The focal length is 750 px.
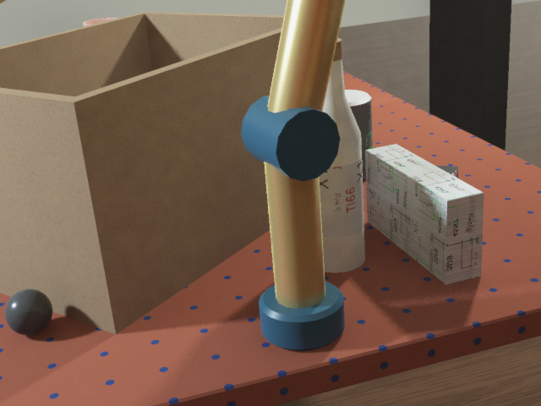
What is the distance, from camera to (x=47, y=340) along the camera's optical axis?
2.280ft

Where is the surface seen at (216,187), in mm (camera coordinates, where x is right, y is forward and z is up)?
(-56, 785, 16)

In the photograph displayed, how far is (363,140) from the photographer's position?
0.979 m

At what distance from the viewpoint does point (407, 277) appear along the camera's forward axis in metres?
0.752

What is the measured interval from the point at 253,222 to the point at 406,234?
0.567 feet

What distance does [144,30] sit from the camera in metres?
1.061

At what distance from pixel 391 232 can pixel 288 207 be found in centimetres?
24.6

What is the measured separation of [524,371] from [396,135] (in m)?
0.713

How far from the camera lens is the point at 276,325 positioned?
0.641 metres

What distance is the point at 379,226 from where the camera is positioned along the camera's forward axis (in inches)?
33.52

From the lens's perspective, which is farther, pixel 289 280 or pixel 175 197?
pixel 175 197

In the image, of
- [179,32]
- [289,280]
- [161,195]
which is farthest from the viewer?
[179,32]

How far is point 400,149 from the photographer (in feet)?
2.751

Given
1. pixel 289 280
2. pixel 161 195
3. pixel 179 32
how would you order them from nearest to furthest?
pixel 289 280
pixel 161 195
pixel 179 32

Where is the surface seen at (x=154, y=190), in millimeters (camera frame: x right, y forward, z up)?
(-109, 707, 11)

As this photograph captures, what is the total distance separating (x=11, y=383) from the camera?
636 millimetres

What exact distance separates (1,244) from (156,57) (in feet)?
1.371

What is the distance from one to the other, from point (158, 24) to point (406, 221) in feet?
1.567

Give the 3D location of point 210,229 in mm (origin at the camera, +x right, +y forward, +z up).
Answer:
(-63, 787, -28)

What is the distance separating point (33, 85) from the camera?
0.920 metres

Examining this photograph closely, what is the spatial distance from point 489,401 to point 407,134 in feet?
2.136

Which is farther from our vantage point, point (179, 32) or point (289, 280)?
point (179, 32)

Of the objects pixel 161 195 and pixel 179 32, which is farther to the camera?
pixel 179 32
